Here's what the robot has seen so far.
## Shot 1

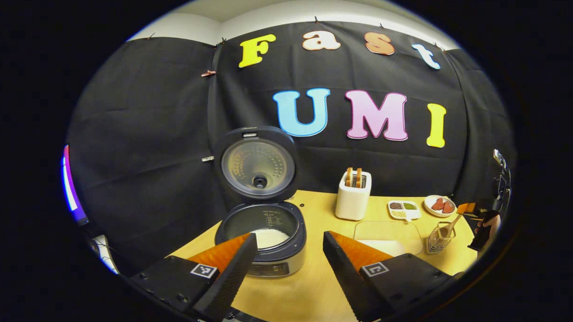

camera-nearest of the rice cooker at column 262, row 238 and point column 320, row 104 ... The rice cooker at column 262, row 238
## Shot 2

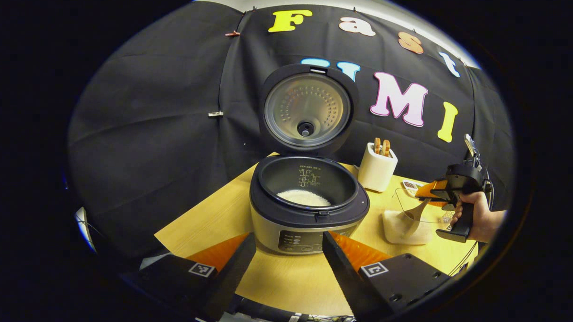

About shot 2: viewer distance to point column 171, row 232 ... 0.253 m
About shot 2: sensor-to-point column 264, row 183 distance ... 0.264 m
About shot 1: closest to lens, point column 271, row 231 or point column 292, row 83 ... Point column 271, row 231
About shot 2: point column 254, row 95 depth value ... 0.825 m
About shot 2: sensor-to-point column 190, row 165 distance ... 0.721 m
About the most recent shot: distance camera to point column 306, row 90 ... 0.298 m
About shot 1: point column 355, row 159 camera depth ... 0.756 m
